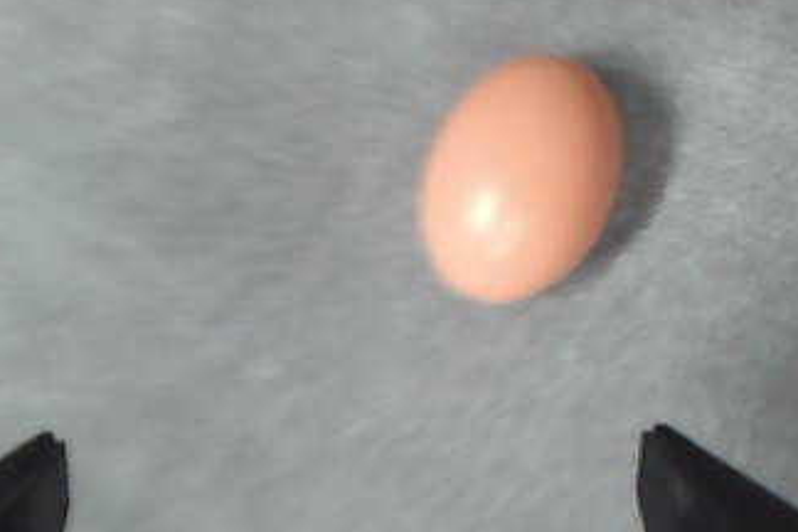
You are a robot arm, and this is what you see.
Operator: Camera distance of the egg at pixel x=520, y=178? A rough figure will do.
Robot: Looks like 10 inches.
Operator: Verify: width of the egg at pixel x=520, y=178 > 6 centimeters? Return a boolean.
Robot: False
